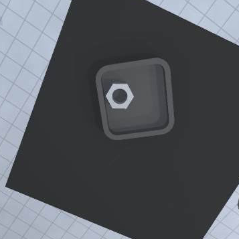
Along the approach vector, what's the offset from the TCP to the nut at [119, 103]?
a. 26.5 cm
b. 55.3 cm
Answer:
a. 26.5 cm
